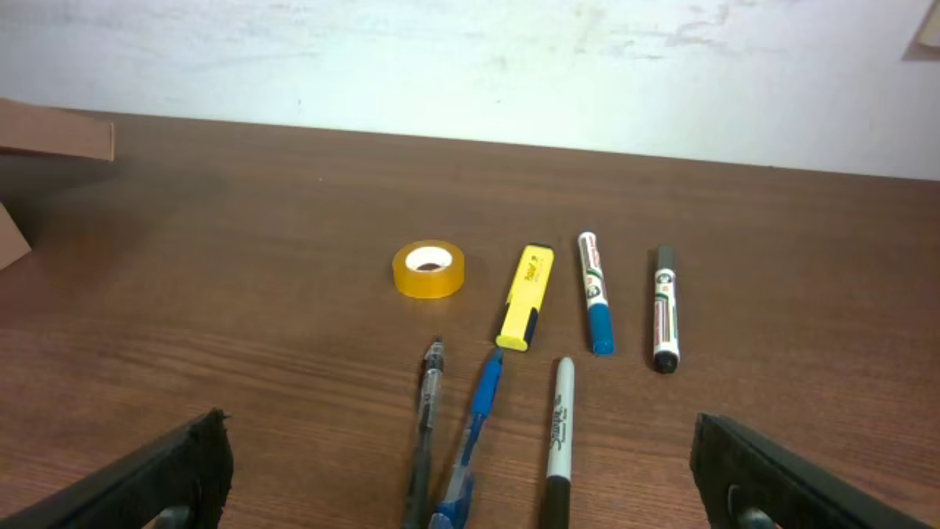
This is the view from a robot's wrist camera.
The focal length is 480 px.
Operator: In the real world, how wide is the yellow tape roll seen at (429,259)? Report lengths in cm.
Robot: ~5.5 centimetres.
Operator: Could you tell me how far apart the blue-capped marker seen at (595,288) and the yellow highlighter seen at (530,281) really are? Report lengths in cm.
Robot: ~4.8 centimetres.
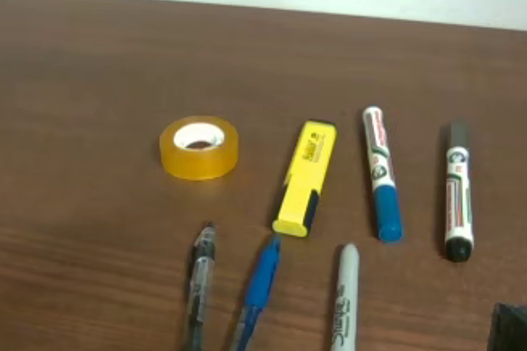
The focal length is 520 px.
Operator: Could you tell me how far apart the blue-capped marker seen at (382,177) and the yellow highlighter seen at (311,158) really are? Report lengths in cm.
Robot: ~5.0 centimetres.
